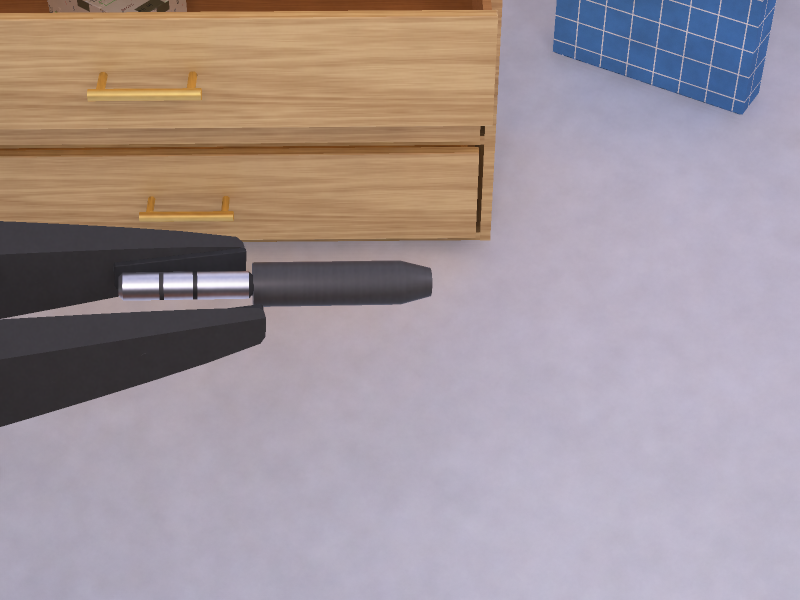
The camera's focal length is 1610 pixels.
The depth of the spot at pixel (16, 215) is 6 feet.
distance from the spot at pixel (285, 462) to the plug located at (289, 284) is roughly 4 feet
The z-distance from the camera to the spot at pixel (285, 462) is 5 feet.
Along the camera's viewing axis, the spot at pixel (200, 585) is 5 feet out.
